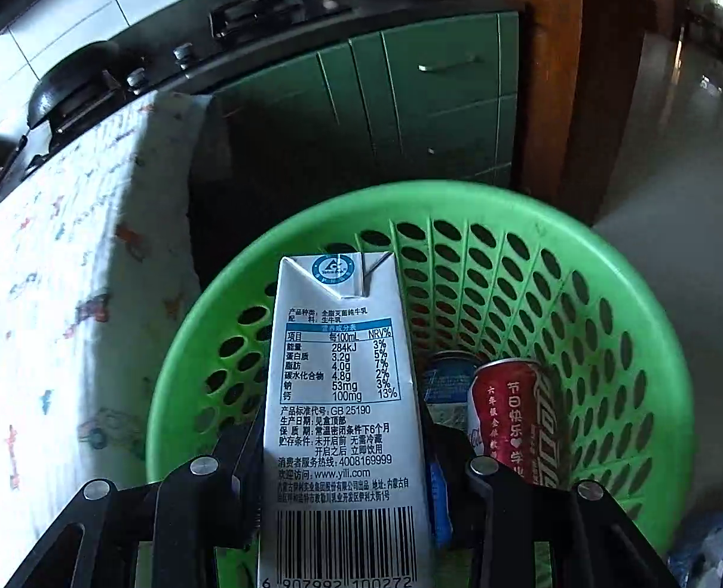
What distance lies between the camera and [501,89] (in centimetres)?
70.6

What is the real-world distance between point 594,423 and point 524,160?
89.6cm

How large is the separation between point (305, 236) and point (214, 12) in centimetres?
71.6

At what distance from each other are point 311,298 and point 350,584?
85mm

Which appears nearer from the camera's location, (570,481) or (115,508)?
(115,508)

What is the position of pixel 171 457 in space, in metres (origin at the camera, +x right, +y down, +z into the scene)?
(-0.093, 0.081, 0.152)

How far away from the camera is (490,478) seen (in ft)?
0.239

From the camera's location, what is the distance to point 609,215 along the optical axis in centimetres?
113.0

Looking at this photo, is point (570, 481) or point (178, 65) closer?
point (570, 481)

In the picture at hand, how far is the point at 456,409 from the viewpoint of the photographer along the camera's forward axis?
278mm

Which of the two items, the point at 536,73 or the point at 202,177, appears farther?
the point at 536,73

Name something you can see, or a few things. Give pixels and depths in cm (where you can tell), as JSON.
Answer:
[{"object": "blue can", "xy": [449, 383], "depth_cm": 29.4}, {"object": "red can", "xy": [514, 419], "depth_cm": 21.6}, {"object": "green basket", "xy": [640, 317], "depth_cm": 15.1}, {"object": "blue bag", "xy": [711, 556]}]

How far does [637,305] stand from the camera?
0.501 ft

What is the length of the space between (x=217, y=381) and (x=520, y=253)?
0.658 feet

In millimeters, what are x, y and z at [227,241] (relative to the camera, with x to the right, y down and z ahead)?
(-296, -118, 775)

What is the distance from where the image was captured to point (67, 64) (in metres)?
0.502

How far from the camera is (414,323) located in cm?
30.7

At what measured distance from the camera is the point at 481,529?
6.4 cm
